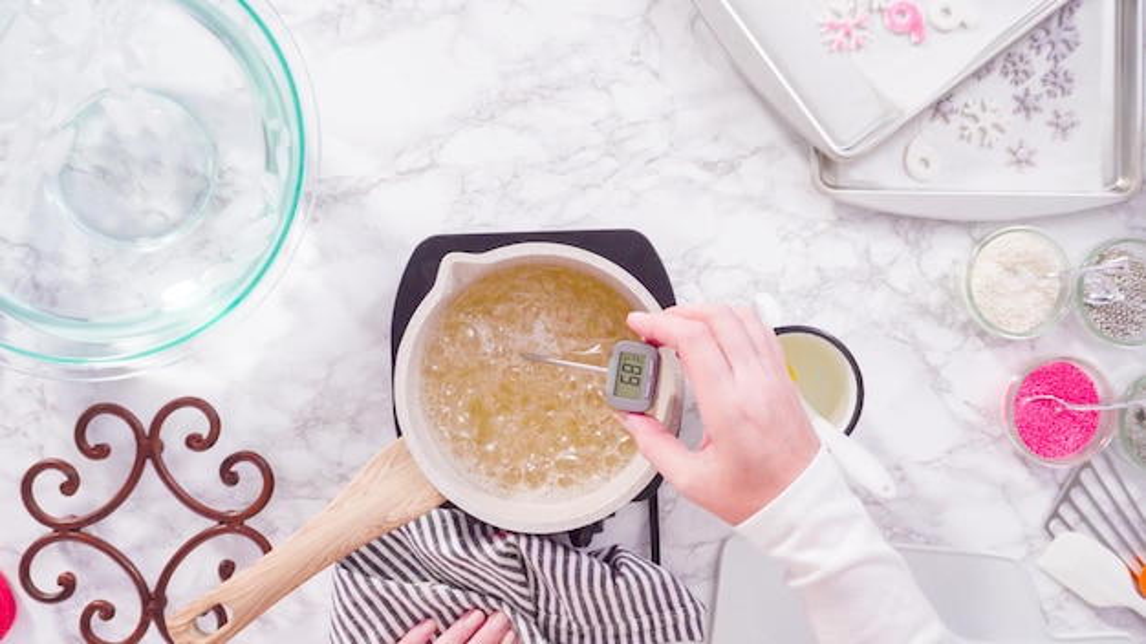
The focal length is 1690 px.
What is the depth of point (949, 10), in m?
1.076
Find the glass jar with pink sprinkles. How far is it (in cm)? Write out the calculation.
Location: (1059, 412)
Edges: (1018, 374), (1099, 450)
Size in pixels = sqrt((1099 - 1018)^2 + (450 - 374)^2) = 111 px
Actual size ≈ 7.3 cm
Distance from the camera = focal length * actual size / size in pixels = 1690 * 7.3 / 111 = 111.1 cm
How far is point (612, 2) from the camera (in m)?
1.092
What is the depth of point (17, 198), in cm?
104.5
